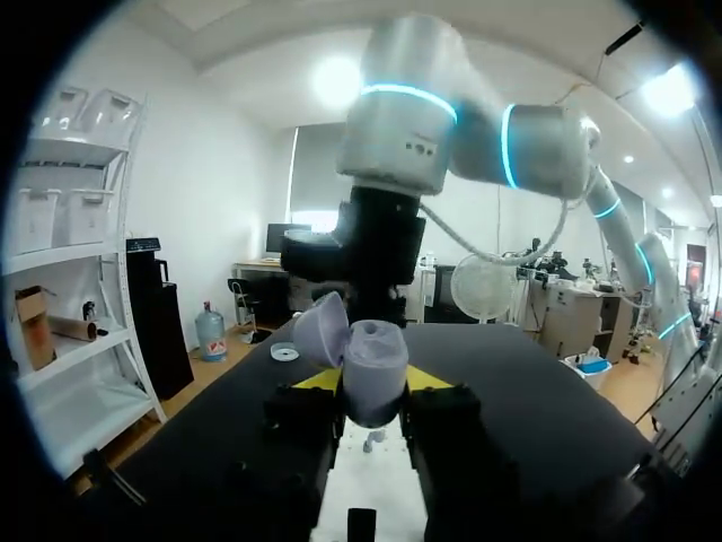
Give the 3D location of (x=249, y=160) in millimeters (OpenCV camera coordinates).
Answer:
(-1368, -1295, 2185)

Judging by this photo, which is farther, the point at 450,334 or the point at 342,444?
the point at 450,334

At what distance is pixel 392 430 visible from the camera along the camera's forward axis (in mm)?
245

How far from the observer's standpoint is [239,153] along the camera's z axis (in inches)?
78.80

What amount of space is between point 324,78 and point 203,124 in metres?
1.186

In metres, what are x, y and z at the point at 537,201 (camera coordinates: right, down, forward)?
(2.109, -0.952, 2.378)

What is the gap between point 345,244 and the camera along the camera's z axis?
7.11 inches

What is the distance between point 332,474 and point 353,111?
0.330m

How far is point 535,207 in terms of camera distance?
2.397m

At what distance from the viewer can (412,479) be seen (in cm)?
16.8

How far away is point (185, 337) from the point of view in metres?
1.556

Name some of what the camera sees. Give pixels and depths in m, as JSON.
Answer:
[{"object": "open case", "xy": [375, 356], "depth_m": 0.100}]

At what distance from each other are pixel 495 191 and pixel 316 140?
7.550ft

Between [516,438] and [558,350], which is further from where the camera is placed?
[558,350]

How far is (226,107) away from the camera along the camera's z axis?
160.2 cm

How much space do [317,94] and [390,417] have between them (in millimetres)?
2649

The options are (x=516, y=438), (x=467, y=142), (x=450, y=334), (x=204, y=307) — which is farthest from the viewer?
(x=204, y=307)

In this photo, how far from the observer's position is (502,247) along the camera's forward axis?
253.4 cm
